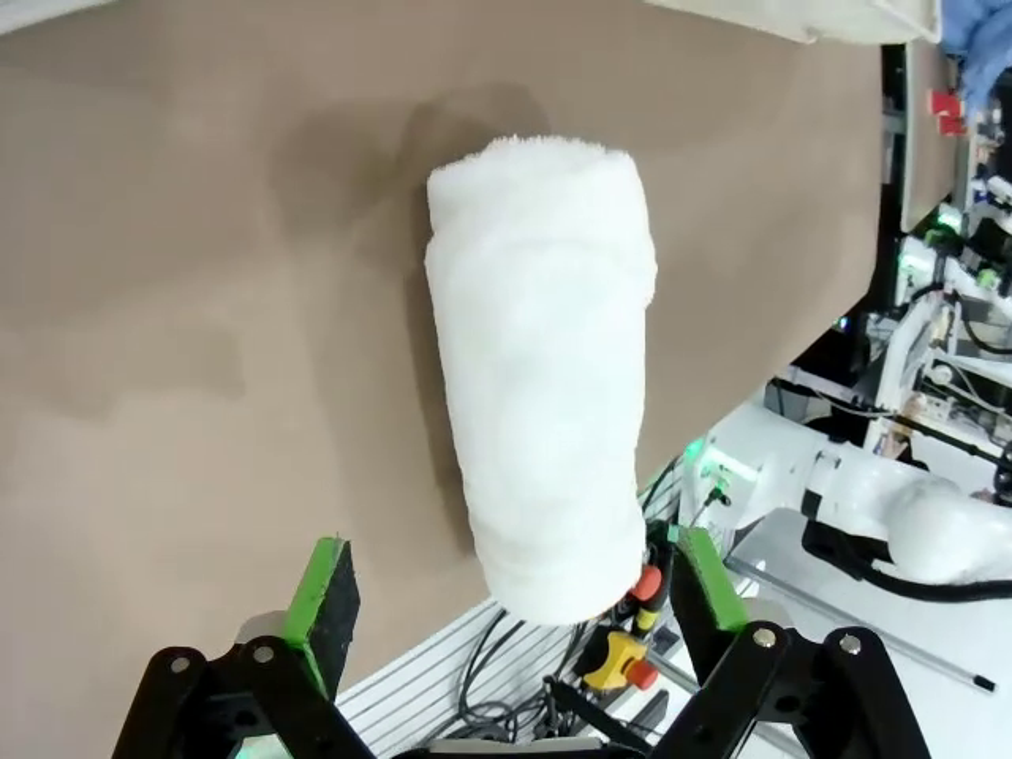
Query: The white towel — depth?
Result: Approx. 21.7 centimeters
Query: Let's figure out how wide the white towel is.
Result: Approx. 8.0 centimeters
